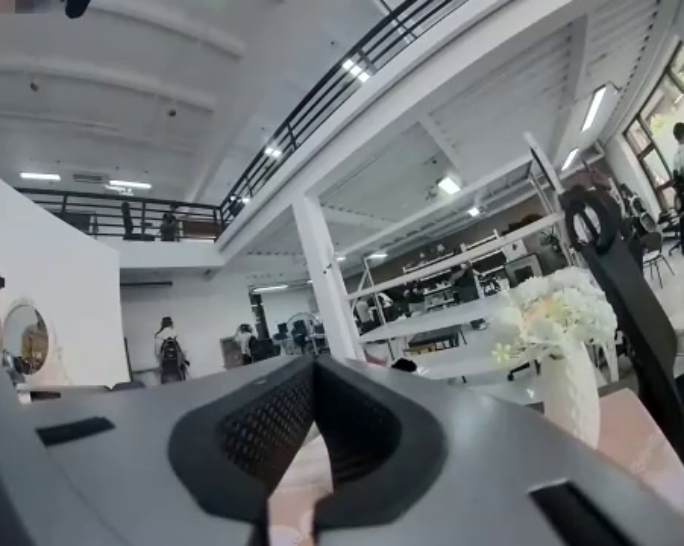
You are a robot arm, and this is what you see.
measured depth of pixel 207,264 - 3.8 m
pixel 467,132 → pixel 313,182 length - 2.1 m
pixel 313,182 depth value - 2.3 m
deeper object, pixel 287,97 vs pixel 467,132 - pixel 287,97
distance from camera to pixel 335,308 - 2.2 m
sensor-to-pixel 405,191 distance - 3.7 m
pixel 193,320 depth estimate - 4.3 m
